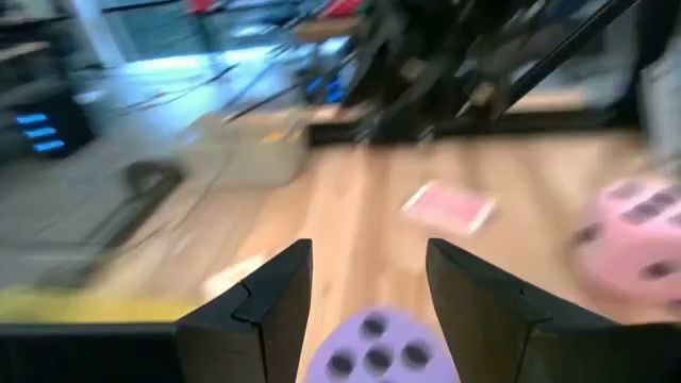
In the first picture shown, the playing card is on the right.
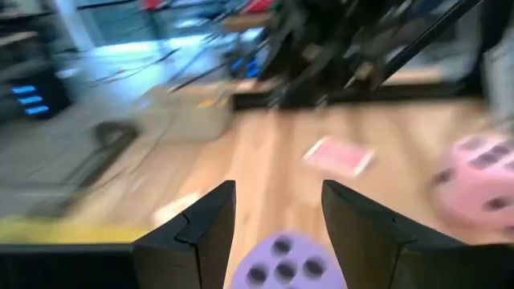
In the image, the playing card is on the right.
